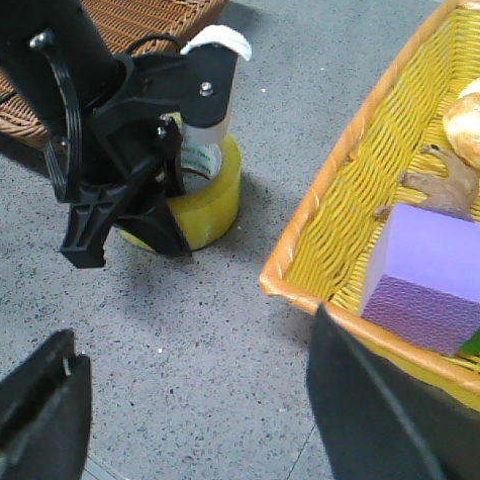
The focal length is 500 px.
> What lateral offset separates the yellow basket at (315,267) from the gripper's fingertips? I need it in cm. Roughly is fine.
Right: 8 cm
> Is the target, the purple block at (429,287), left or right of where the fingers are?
Right
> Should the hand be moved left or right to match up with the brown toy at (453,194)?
Right
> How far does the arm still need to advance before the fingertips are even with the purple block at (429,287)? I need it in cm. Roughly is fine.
Approximately 15 cm
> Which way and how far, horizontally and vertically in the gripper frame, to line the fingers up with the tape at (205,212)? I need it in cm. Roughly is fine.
Right: 1 cm; down: 5 cm
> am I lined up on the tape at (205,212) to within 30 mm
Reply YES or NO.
NO
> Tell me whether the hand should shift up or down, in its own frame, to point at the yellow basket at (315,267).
Down
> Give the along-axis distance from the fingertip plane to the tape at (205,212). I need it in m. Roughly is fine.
Approximately 0.24 m
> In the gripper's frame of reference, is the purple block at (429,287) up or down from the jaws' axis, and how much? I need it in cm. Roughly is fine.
Down: 6 cm
